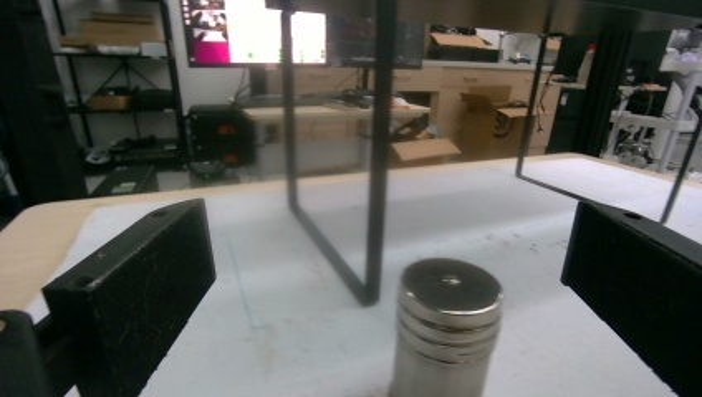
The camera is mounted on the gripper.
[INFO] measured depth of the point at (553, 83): 2040 mm
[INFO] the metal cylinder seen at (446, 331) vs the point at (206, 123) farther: the point at (206, 123)
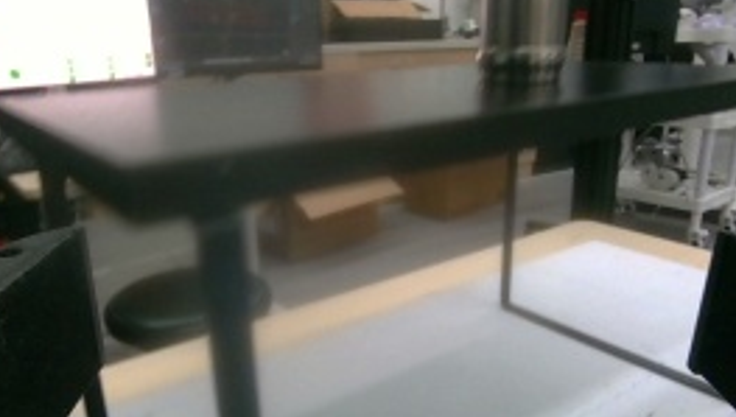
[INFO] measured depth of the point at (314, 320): 529 mm
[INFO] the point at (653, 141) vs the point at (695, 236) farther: the point at (653, 141)
